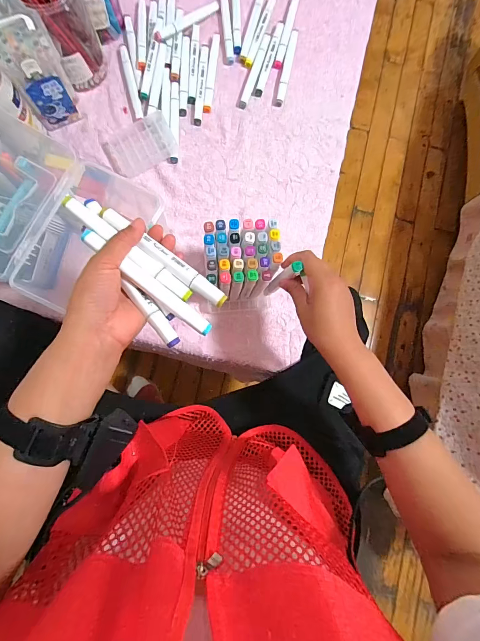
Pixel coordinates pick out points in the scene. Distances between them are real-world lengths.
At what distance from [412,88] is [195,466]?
1.46 meters

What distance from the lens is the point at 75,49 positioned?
1.761 feet

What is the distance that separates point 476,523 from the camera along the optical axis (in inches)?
11.93

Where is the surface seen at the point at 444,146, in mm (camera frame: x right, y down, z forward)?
(738, -628, 1166)

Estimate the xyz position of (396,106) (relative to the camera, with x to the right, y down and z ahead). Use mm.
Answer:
(565, -772, 1166)

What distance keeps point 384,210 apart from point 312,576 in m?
1.15

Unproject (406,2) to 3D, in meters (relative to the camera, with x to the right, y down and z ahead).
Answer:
(0.629, -1.201, 1.218)

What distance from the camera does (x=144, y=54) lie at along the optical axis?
1.908ft

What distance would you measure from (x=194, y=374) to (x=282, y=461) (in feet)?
2.27

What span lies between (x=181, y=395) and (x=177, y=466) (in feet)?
2.09

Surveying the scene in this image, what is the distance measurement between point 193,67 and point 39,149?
0.31 metres

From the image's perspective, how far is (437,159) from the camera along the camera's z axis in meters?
1.16

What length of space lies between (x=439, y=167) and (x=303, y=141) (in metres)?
0.83

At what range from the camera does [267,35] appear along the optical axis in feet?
2.00

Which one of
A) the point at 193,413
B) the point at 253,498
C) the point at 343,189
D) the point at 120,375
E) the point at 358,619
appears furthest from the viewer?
the point at 343,189

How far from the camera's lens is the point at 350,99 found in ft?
2.00

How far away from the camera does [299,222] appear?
58.8 centimetres

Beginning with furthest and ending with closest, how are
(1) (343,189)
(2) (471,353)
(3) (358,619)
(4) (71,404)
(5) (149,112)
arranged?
(1) (343,189), (2) (471,353), (5) (149,112), (4) (71,404), (3) (358,619)

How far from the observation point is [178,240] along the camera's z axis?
0.56 meters

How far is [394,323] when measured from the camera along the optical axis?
1086mm

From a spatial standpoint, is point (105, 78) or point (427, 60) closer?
point (105, 78)

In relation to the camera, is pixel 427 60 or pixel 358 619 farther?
pixel 427 60

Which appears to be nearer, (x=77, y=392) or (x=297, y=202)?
(x=77, y=392)
